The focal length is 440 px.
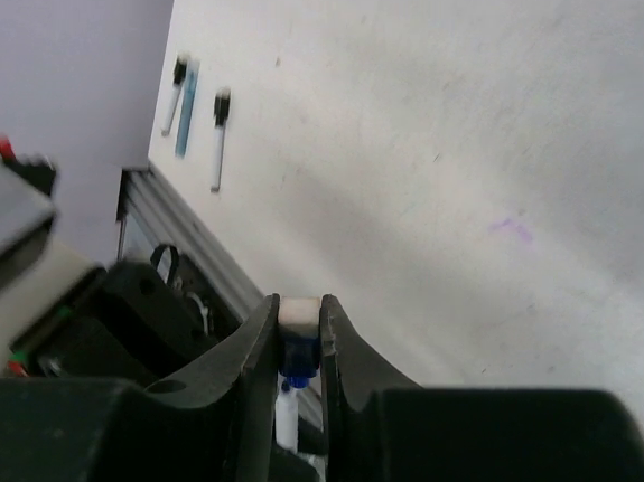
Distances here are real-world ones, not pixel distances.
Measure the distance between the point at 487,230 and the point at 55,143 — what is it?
61.2cm

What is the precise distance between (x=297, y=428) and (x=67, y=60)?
0.599 m

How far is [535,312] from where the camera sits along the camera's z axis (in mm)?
246

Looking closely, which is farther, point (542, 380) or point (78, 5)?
point (78, 5)

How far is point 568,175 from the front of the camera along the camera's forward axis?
0.232 meters

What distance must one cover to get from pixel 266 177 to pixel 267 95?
0.078 m

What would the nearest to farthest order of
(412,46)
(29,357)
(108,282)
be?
(29,357), (108,282), (412,46)

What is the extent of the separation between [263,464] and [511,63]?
0.820 ft

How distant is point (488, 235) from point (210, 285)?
35.7 cm

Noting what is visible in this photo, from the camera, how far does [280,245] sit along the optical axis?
1.379 ft

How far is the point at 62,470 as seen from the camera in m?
0.030

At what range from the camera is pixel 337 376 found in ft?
0.268

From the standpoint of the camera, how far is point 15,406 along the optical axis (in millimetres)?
33

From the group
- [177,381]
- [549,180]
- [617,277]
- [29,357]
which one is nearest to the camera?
[177,381]

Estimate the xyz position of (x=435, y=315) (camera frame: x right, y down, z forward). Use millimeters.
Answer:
(77, 51, 296)

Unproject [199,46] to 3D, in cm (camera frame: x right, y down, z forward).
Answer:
(-14.3, -22.8, 51.8)

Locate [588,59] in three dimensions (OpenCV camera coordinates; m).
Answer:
(0.135, -0.092, 0.224)

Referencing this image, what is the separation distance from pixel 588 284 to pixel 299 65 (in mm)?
288

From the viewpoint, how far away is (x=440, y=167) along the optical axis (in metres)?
0.289

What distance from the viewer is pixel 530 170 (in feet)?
0.810

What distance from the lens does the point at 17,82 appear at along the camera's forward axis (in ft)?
1.833

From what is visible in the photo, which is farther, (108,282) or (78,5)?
(78,5)
